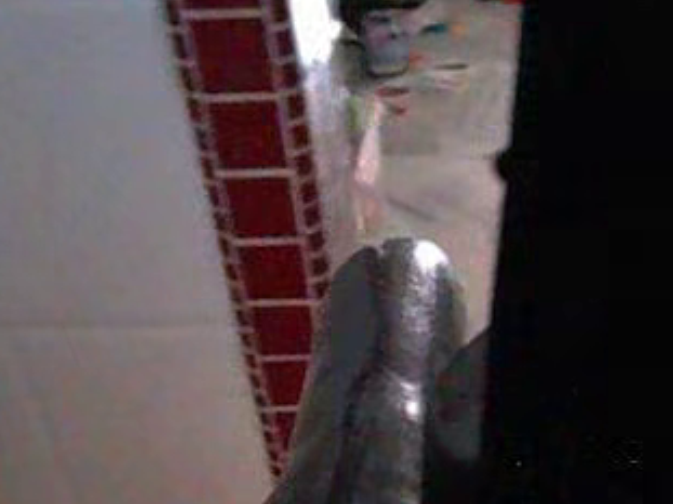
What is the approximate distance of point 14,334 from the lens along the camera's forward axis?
71.1 cm

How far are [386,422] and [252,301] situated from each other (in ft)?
1.905

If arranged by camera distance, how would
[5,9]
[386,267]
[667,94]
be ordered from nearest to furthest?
1. [667,94]
2. [386,267]
3. [5,9]

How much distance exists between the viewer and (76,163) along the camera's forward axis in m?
0.619

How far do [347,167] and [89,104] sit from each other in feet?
0.679

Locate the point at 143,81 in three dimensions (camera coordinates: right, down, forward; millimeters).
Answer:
(-115, -103, 577)

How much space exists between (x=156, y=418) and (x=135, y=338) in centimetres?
8.0

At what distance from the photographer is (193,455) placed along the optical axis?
2.450 feet

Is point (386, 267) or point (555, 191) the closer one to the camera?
point (555, 191)

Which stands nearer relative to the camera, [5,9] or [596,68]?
[596,68]

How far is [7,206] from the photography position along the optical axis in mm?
647

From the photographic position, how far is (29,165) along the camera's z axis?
0.627 metres

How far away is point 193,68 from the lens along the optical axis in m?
0.563

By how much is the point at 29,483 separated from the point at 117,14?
0.440 metres

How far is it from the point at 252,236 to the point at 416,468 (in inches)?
21.88

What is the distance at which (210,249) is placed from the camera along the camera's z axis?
0.634m

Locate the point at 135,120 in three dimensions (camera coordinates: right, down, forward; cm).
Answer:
(-12.4, -8.2, 59.3)

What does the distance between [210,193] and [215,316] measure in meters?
0.103

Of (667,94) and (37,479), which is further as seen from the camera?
(37,479)

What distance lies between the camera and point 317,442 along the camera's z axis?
0.230 ft

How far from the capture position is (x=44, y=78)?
0.590 m

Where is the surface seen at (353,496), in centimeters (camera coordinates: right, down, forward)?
(0.1, 1.7, 6.3)

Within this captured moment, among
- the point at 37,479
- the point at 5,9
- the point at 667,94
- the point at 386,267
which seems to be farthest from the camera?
the point at 37,479
